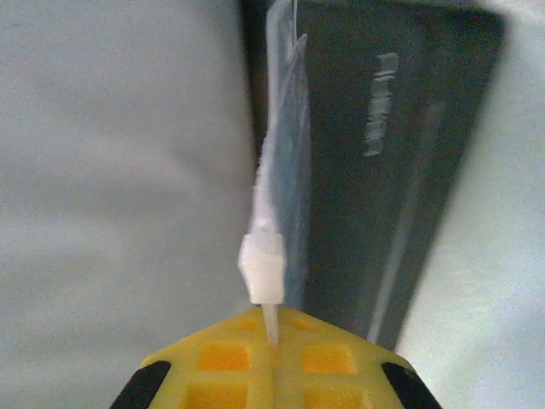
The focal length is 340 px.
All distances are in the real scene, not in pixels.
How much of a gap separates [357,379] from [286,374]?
1.2 centimetres

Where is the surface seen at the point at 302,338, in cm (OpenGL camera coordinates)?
(0.7, -2.9, -7.2)

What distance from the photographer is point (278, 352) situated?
6.7 cm

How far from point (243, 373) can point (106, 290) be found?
0.10 meters

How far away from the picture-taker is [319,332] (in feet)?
0.25

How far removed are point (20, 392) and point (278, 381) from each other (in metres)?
0.14

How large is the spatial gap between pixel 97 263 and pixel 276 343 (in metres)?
0.09

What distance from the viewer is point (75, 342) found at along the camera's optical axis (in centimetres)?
14.2

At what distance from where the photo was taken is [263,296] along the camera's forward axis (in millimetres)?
76

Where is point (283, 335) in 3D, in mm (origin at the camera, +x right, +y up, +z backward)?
(3, -29, -74)

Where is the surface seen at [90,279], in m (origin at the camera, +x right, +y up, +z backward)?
(-0.072, -0.030, -0.133)

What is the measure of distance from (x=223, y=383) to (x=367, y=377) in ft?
0.08

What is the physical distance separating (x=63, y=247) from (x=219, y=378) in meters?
0.10

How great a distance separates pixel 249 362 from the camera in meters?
0.07

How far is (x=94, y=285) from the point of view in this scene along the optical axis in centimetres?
13.4

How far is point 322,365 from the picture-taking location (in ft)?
0.24

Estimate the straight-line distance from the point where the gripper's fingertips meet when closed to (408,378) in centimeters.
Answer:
4.2

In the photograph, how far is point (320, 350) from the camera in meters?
0.07

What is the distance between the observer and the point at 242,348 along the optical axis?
0.233ft
